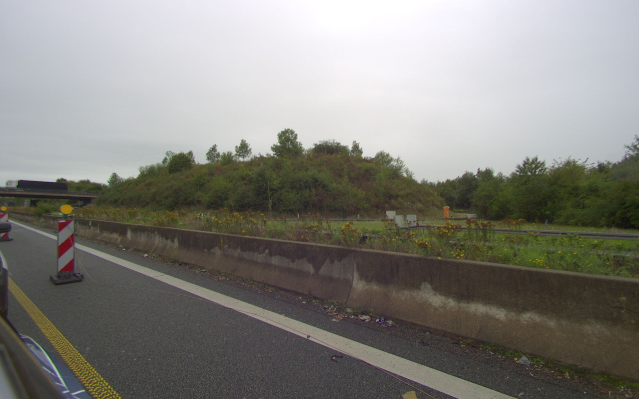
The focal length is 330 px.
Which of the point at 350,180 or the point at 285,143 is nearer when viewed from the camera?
the point at 350,180

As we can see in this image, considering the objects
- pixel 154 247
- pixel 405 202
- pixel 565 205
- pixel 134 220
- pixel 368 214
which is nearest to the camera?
pixel 154 247

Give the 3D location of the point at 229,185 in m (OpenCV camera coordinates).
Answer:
(-17.11, -2.60, 66.51)

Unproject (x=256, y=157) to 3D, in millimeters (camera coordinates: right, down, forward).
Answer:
(-13947, -9692, 79941)

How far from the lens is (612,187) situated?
27716 mm

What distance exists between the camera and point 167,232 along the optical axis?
30.7 ft

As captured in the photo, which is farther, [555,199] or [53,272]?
[555,199]

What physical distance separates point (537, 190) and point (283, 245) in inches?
1530

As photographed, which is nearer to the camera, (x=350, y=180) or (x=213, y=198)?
(x=213, y=198)

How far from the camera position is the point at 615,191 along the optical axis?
27004mm

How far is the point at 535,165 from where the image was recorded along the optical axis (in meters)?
37.3

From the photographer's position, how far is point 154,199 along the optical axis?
7822 cm

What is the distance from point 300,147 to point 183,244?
234ft

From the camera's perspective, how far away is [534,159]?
37.2 m

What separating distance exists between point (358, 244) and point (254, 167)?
227ft

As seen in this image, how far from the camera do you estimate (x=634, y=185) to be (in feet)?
84.4

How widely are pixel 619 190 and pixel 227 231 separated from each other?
107 ft

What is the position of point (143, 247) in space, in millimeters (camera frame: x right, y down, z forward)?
(-5162, 1450, 10046)

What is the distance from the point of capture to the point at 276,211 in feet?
190

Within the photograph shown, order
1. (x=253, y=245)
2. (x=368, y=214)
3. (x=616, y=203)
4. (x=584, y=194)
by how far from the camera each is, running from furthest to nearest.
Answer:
1. (x=368, y=214)
2. (x=584, y=194)
3. (x=616, y=203)
4. (x=253, y=245)

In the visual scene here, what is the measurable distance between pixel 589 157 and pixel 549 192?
5.07 m

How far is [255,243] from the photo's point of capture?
639 cm

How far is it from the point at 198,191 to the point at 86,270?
63.4 metres
